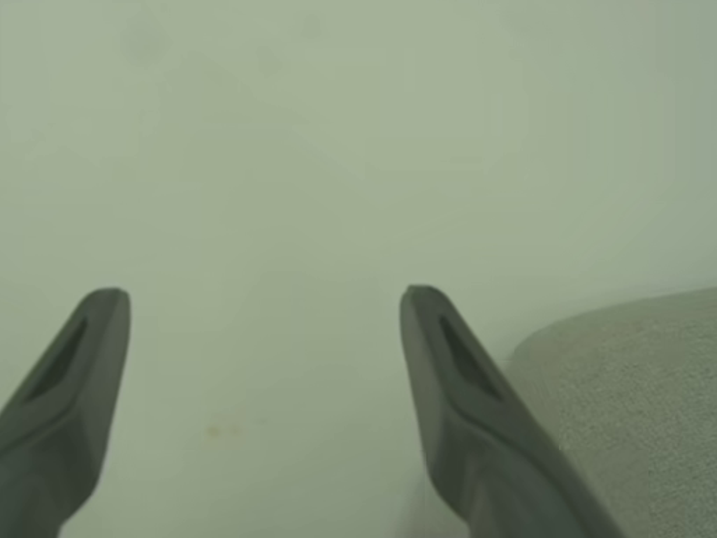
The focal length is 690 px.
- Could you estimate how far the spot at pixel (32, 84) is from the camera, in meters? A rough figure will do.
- 0.54 meters
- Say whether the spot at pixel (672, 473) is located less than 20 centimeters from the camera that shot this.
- no
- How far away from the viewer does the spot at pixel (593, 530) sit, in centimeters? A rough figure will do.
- 7 centimeters
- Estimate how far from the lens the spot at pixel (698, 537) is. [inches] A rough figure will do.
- 13 inches
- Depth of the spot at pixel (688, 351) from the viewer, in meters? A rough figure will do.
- 0.44 meters
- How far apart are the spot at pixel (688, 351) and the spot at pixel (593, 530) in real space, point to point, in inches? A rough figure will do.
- 16 inches
